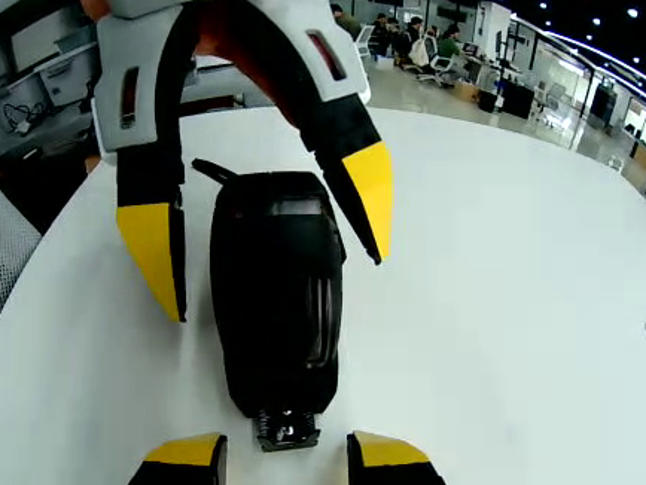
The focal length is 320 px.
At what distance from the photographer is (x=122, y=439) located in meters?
0.10

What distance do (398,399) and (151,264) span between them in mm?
123

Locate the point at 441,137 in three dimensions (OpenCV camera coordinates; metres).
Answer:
(0.165, -0.147, 0.400)

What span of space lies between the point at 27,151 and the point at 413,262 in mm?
1314

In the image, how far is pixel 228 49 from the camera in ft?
0.38

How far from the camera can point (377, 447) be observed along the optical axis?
0.283ft

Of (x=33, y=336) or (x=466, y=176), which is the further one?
(x=466, y=176)

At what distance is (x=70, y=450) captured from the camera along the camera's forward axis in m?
0.09

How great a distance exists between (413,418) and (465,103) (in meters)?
4.63

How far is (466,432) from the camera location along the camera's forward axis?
4.73 inches

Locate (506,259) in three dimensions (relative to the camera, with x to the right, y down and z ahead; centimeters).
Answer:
(14.5, 0.8, 21.8)

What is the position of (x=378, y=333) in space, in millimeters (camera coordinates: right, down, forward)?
(30, 47, 160)

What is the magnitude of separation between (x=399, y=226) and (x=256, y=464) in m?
0.18

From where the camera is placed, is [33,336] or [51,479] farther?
[33,336]

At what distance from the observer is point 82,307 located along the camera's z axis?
0.15m

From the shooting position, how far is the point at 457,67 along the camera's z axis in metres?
4.14

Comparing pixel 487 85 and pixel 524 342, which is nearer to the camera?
pixel 524 342

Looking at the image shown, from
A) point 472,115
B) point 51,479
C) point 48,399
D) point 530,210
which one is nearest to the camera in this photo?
point 51,479

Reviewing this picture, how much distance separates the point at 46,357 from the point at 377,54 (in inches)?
242.12

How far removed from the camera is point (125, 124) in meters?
0.09

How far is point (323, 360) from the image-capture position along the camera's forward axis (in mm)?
103

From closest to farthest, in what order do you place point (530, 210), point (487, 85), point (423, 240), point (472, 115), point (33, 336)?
1. point (33, 336)
2. point (423, 240)
3. point (530, 210)
4. point (472, 115)
5. point (487, 85)
